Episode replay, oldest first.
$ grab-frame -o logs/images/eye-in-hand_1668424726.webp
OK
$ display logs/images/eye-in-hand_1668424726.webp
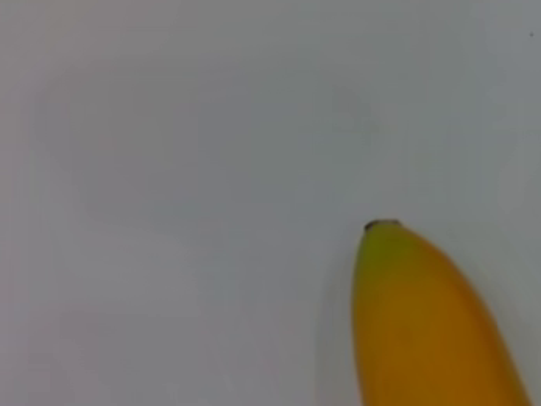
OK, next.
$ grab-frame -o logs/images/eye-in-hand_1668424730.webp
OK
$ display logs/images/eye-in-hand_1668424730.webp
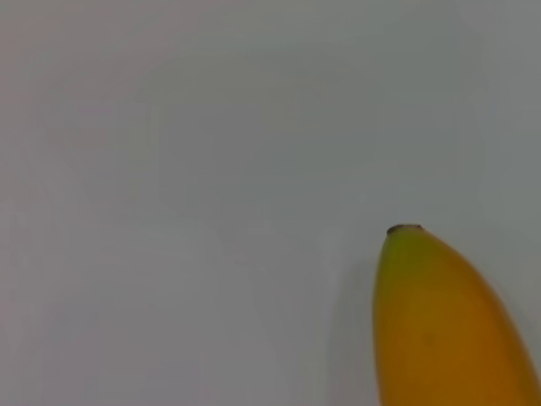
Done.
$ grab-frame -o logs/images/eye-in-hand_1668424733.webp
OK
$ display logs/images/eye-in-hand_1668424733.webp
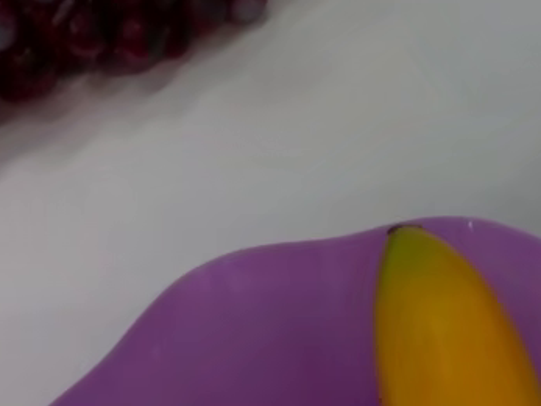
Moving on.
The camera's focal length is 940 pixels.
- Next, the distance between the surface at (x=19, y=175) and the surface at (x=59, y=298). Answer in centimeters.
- I'd say 5.6cm.
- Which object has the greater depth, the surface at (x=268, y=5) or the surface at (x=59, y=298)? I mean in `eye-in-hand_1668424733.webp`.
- The surface at (x=268, y=5) lies farther out.
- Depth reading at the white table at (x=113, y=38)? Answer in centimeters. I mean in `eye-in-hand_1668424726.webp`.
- The white table at (x=113, y=38) sits about 32.6cm away.
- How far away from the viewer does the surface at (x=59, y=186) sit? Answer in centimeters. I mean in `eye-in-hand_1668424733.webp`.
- 34.7cm.
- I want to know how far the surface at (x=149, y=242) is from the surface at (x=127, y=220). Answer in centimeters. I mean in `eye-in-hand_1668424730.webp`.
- Just about 1.1cm.
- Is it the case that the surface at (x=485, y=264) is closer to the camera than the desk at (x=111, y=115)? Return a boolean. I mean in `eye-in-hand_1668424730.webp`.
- True
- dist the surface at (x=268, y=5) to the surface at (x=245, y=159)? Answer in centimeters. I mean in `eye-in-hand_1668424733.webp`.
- About 7.6cm apart.
